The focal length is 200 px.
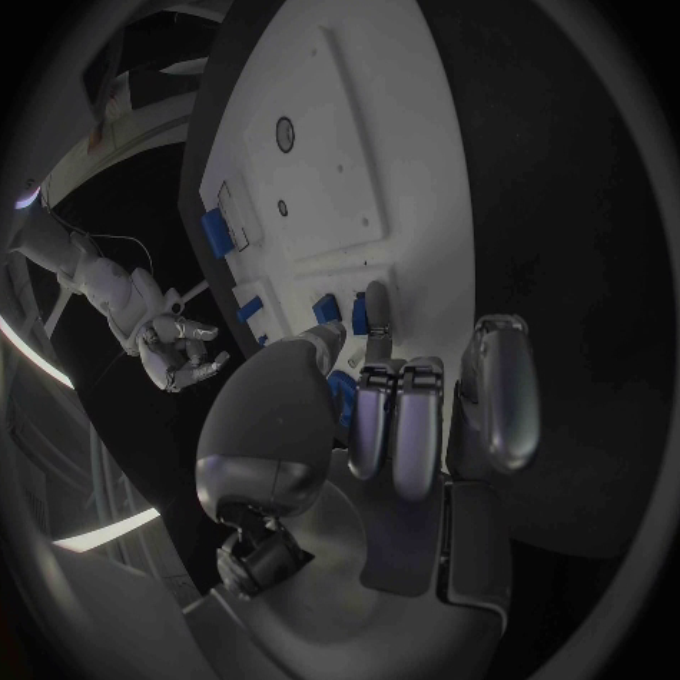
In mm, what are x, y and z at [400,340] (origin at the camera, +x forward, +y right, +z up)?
(145, 46, 0)

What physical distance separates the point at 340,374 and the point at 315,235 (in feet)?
0.454

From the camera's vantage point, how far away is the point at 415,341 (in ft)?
0.482

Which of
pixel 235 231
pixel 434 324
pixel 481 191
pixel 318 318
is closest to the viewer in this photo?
pixel 481 191

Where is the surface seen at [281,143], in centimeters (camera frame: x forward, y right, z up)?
(11.9, -4.6, 12.2)

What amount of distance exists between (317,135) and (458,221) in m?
0.097

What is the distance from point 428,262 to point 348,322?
0.084m

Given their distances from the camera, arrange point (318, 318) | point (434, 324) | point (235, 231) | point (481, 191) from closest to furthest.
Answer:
point (481, 191)
point (434, 324)
point (318, 318)
point (235, 231)

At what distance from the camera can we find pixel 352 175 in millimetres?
102

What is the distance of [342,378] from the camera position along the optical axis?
23.5 centimetres

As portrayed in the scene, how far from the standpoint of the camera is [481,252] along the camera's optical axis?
88 mm

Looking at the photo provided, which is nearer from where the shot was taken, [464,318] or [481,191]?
[481,191]

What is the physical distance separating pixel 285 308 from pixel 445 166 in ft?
0.743

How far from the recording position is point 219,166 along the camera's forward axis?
20.3cm

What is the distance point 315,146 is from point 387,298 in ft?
0.318

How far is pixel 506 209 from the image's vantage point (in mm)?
69

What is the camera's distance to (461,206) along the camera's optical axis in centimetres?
8.1

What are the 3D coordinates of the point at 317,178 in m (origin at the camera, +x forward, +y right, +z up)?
(0.118, -0.016, 0.090)

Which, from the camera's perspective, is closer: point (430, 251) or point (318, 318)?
point (430, 251)

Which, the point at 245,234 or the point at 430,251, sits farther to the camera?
the point at 245,234

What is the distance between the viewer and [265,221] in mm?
193

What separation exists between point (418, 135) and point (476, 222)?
4.8cm

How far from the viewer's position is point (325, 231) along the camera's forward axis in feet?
0.455
